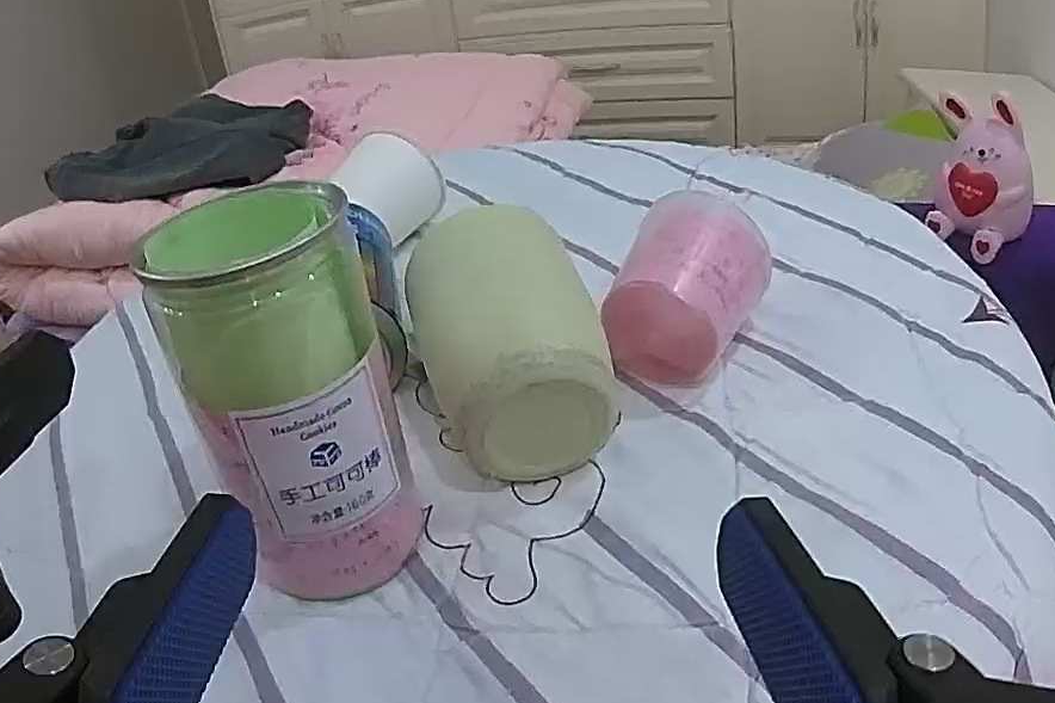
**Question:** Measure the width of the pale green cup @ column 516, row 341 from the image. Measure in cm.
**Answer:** roughly 7 cm

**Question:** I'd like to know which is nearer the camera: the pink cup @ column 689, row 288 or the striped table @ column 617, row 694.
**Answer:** the striped table

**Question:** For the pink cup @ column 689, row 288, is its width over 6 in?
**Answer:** nope

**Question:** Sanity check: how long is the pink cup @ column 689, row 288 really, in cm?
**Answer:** roughly 9 cm

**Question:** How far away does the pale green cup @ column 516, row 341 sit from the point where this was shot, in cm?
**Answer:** roughly 25 cm

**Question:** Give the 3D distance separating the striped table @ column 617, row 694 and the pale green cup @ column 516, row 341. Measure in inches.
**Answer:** roughly 5 in

